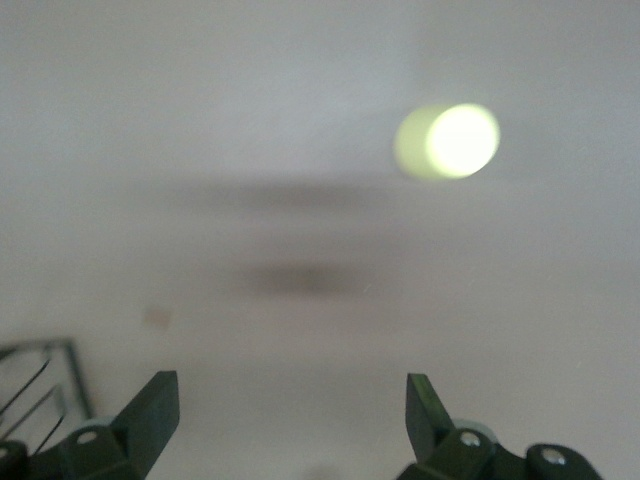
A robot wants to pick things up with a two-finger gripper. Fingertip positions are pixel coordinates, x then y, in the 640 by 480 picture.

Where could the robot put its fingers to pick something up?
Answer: [[444, 96], [446, 187]]

